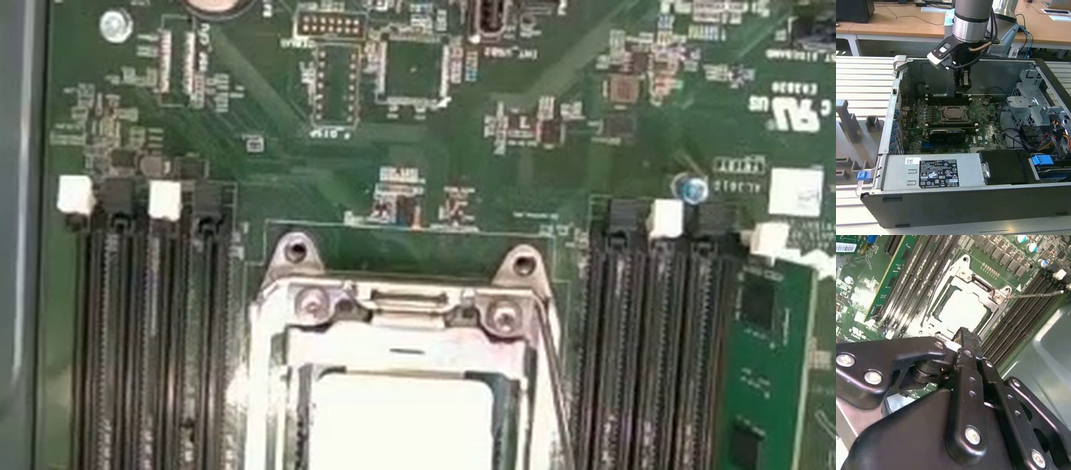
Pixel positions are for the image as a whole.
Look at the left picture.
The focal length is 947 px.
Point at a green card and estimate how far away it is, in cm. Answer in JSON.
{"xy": [759, 461], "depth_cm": 21.3}
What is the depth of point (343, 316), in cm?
23.0
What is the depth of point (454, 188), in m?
0.231
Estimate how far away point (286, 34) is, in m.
0.228
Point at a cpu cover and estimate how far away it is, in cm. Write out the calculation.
Pixel: (405, 302)
Opposite edges: (245, 435), (569, 428)
Size in pixels = sqrt((569 - 245)^2 + (435 - 428)^2) = 324 px
True size: about 8.0 cm
Depth = focal length * true size / size in pixels = 947 * 8.0 / 324 = 23.4 cm
